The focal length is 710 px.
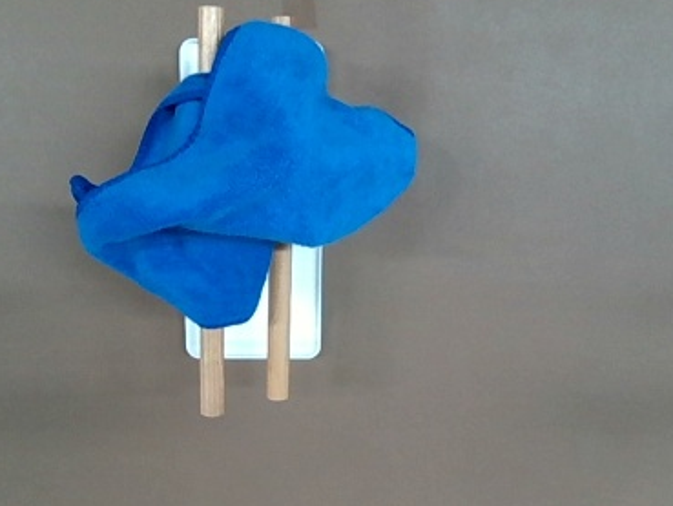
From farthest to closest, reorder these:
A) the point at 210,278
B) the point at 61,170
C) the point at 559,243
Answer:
1. the point at 559,243
2. the point at 61,170
3. the point at 210,278

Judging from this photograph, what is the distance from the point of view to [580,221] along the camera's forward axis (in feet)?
1.857

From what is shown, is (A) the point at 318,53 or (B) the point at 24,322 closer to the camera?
(A) the point at 318,53

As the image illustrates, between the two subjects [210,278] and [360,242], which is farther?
[360,242]

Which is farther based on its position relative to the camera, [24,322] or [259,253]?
[24,322]

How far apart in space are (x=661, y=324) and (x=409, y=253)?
0.710 feet

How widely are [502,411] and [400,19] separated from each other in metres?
0.319

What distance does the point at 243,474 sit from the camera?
1.880 ft

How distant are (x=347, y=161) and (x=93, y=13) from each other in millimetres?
252

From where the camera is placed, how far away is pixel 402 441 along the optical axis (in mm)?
579

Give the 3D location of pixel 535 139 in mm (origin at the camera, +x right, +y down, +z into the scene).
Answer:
(152, -86, 555)

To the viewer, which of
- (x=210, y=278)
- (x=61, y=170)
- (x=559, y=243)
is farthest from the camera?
(x=559, y=243)

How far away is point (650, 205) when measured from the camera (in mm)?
569

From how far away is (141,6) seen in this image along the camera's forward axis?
0.520 meters

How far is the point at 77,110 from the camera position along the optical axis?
52.6cm

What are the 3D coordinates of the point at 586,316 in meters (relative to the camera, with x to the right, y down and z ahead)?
(0.201, 0.052, 0.577)

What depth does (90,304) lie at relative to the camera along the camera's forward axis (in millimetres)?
545

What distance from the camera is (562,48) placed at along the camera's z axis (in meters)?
0.547

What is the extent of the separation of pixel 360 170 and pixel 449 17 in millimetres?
194

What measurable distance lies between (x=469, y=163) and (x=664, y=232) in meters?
0.168

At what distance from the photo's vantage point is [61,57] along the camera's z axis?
52.0 cm

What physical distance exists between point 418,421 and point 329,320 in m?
0.113

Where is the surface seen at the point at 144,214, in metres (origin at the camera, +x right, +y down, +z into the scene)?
(-0.096, -0.019, 0.351)
